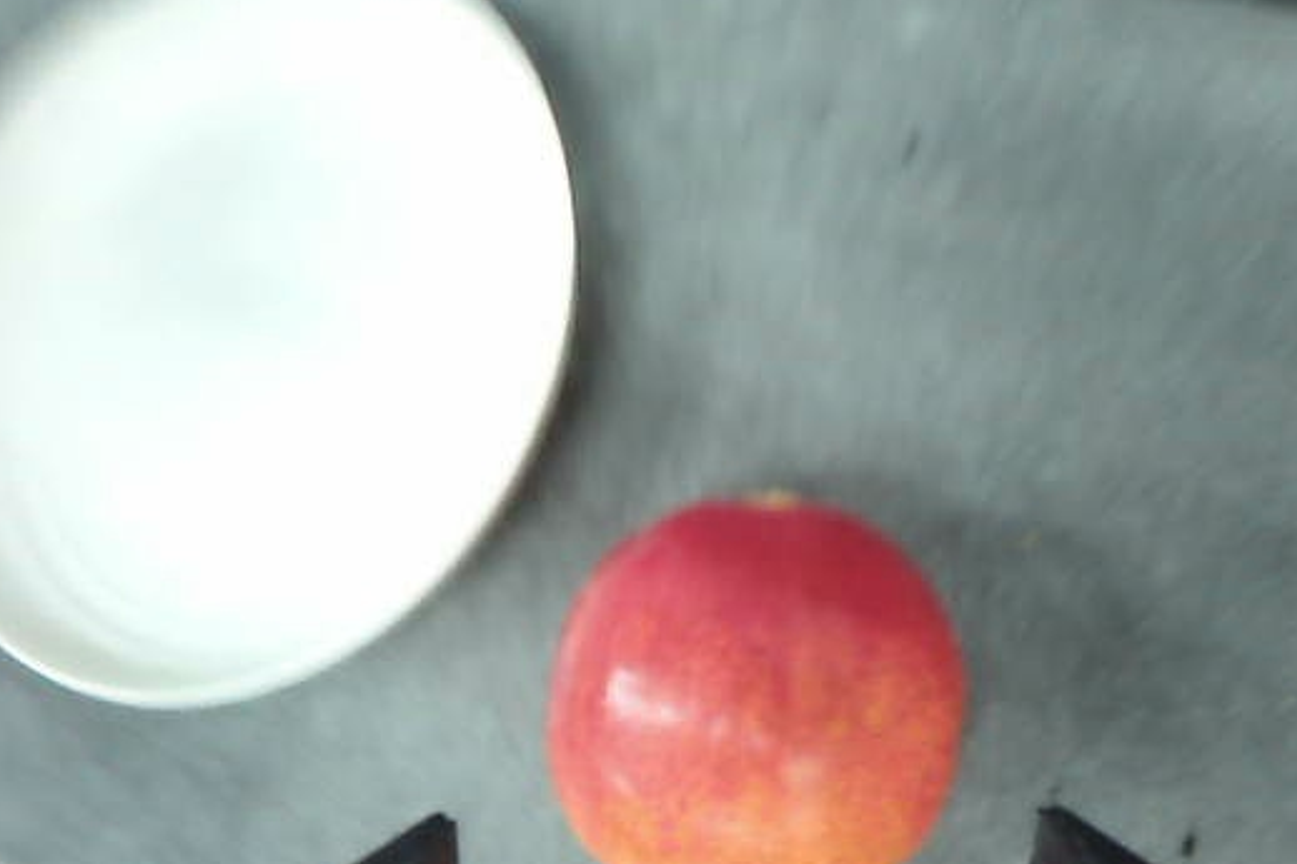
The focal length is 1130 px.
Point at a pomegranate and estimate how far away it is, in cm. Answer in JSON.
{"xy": [757, 707], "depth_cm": 17.7}
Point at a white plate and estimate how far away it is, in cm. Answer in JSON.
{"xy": [251, 279], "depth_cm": 31.1}
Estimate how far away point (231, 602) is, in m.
0.292
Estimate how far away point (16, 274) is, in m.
0.322
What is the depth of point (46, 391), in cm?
32.1
